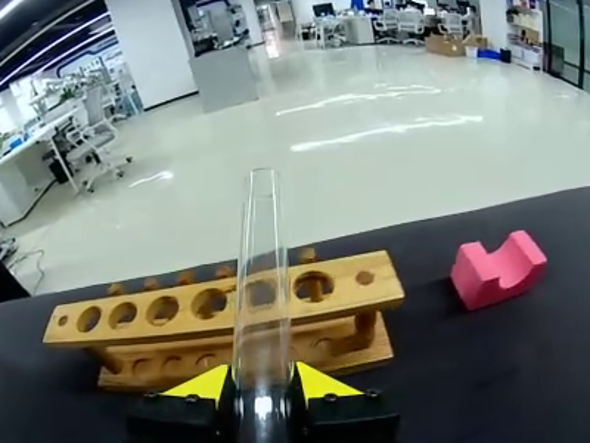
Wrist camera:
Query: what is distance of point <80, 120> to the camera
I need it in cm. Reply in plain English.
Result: Roughly 267 cm.
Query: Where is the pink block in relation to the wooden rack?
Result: The pink block is to the right of the wooden rack.
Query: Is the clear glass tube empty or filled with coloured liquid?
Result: Empty
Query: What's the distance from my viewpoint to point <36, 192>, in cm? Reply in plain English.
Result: Approximately 279 cm.
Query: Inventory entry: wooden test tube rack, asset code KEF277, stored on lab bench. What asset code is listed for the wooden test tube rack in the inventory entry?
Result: KEF277
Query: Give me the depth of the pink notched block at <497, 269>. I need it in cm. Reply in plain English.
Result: About 21 cm.
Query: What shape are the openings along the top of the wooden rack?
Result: Round
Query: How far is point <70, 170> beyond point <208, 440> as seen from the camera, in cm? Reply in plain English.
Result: That's about 268 cm.
